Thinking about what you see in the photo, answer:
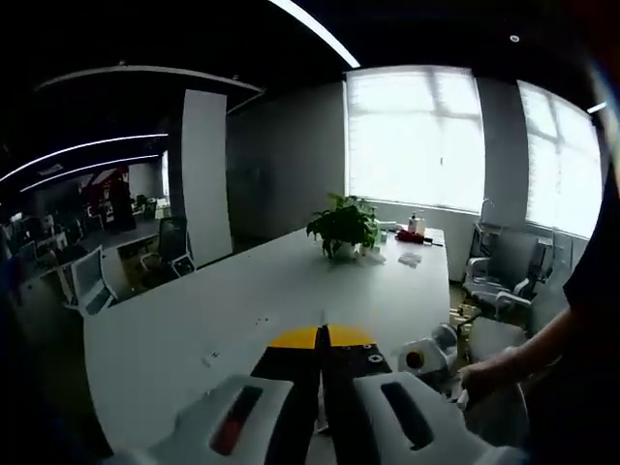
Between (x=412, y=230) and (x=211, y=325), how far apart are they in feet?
4.835

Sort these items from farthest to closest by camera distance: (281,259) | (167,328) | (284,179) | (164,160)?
(164,160)
(284,179)
(281,259)
(167,328)

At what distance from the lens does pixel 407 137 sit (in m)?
2.057

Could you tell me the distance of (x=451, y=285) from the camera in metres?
2.102

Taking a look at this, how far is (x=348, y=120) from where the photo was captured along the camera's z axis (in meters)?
2.379

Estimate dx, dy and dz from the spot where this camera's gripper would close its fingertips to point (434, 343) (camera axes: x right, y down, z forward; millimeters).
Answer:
(150, 85, 67)

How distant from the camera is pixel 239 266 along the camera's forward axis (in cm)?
104.9

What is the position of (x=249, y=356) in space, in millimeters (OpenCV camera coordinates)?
(-182, 350, 480)

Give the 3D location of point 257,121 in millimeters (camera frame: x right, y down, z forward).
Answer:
(-960, -1882, 3008)

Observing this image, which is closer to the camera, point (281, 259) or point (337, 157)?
point (281, 259)

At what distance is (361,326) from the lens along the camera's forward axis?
0.608m

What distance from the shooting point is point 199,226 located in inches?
101.36

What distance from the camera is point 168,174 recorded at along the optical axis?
98.06 inches

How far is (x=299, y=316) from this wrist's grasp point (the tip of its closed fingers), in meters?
0.602

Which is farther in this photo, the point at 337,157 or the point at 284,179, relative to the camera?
the point at 284,179

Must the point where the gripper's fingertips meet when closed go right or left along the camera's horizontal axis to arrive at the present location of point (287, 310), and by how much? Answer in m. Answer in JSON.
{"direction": "left", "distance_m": 0.094}

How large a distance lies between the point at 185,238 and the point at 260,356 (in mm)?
1741

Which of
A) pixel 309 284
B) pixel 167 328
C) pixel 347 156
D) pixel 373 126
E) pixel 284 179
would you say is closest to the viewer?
pixel 167 328

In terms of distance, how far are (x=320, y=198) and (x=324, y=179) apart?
0.261 meters

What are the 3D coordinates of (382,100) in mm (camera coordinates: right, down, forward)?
(850, -1651, 2060)

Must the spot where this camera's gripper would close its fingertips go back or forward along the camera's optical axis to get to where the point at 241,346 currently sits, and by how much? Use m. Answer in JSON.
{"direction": "forward", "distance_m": 0.393}

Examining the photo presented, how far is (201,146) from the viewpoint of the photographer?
2361 mm

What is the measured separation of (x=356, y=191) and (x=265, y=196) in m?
1.488

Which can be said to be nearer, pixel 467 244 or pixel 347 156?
pixel 467 244

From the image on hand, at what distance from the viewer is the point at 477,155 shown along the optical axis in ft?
5.397

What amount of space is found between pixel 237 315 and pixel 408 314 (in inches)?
24.35

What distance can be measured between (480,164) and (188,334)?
279.8 centimetres
